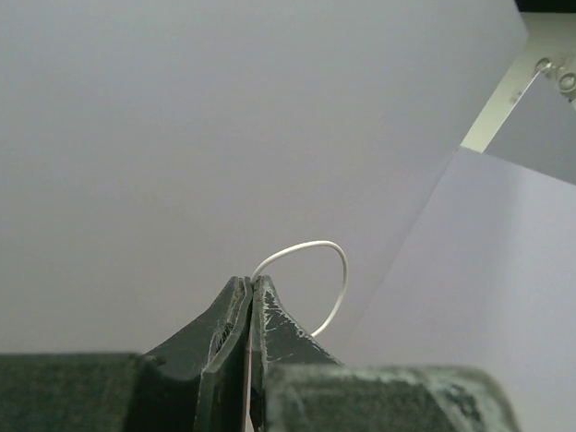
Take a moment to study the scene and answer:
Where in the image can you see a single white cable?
(343,274)

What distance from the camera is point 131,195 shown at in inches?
22.71

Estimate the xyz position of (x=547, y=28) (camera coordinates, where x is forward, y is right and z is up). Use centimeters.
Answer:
(307.4, 197.9, 143.2)

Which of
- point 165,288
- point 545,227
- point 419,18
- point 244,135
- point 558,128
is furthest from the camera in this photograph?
point 558,128

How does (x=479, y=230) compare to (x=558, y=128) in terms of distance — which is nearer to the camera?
(x=479, y=230)

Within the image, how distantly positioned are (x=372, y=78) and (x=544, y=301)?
530 millimetres

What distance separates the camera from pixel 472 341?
0.833 m

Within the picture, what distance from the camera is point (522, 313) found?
0.782 meters

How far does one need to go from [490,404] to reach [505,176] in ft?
3.144

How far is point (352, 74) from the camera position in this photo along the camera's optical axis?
0.695 metres

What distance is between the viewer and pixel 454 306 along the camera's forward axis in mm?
876

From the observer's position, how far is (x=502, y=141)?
1141mm

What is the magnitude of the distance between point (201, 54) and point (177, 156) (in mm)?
149

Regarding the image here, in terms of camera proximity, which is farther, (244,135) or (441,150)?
(441,150)

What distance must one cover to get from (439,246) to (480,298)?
0.146 meters

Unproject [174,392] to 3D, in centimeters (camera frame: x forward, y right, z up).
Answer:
(4.2, -1.2, -1.9)

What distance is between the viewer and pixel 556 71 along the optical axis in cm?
293.7

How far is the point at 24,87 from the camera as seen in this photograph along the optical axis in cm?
45.5
